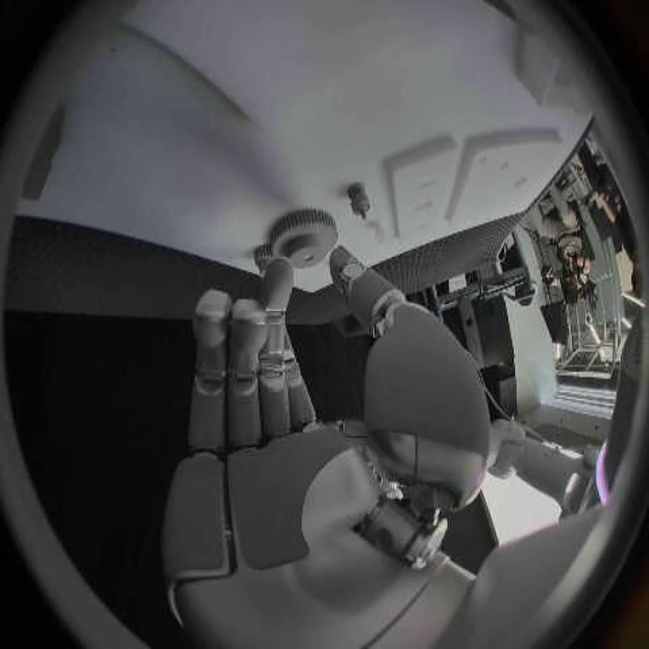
The spot at pixel <233, 207> is at a depth of 4 inches.
The distance from the camera to the spot at pixel <431, 200> exceeds that to the spot at pixel <199, 177> by 2 inches.
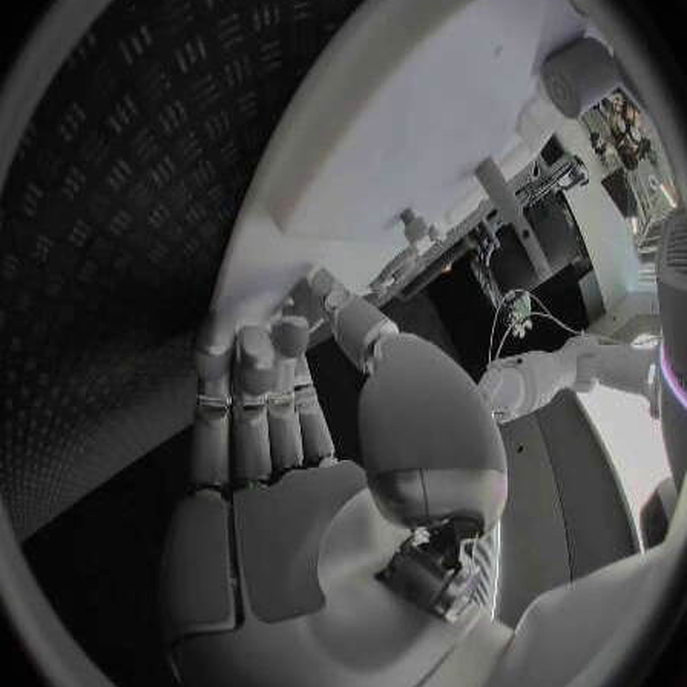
The spot at pixel <197, 289> is at a depth of 3 inches.
